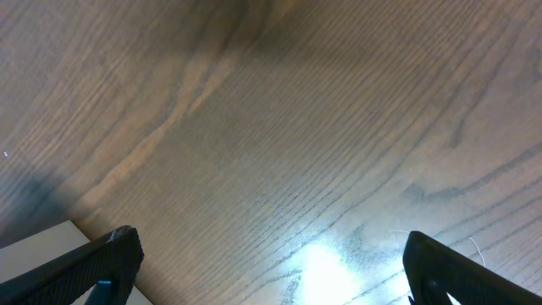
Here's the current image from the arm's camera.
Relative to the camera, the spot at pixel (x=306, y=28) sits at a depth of 23.3 centimetres.
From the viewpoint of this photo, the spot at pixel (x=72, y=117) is 27.6 centimetres away.
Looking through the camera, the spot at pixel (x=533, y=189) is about 22.2 centimetres away.
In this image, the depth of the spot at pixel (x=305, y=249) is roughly 25.6 centimetres.
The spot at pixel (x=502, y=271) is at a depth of 23.3 centimetres.
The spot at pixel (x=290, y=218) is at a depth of 25.5 centimetres.
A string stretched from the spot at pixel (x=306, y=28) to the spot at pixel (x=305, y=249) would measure 19.8 centimetres.
